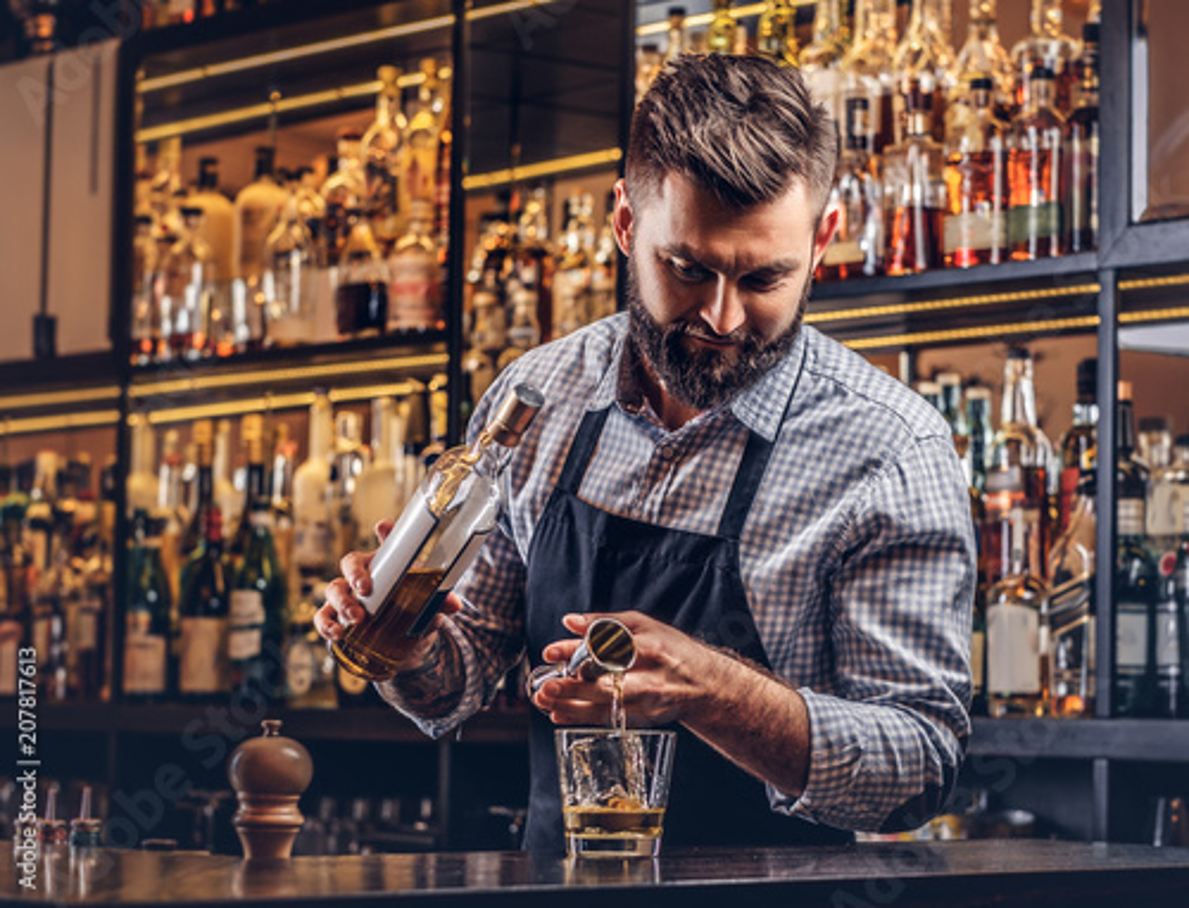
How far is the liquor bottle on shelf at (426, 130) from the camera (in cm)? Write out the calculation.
Opposite edges: (428, 57), (418, 219)
True size: about 29.8 cm
Apparent size = sqrt((428 - 418)^2 + (219 - 57)^2) = 162 px
Focal length: about 1820 px
Distance = focal length * true size / apparent size = 1820 * 29.8 / 162 = 334.8 cm
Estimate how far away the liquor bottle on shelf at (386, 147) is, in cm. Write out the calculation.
Opposite edges: (390, 65), (382, 247)
True size: about 34.0 cm
Apparent size = sqrt((390 - 382)^2 + (247 - 65)^2) = 182 px
Distance = focal length * true size / apparent size = 1820 * 34.0 / 182 = 340.0 cm
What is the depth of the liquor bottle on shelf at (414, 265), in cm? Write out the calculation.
Opposite edges: (416, 200), (413, 330)
True size: about 22.2 cm
Apparent size = sqrt((416 - 413)^2 + (330 - 200)^2) = 130 px
Distance = focal length * true size / apparent size = 1820 * 22.2 / 130 = 310.8 cm
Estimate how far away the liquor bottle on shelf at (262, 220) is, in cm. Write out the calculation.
Opposite edges: (274, 150), (235, 272)
True size: about 25.1 cm
Apparent size = sqrt((274 - 235)^2 + (272 - 150)^2) = 128 px
Distance = focal length * true size / apparent size = 1820 * 25.1 / 128 = 356.9 cm
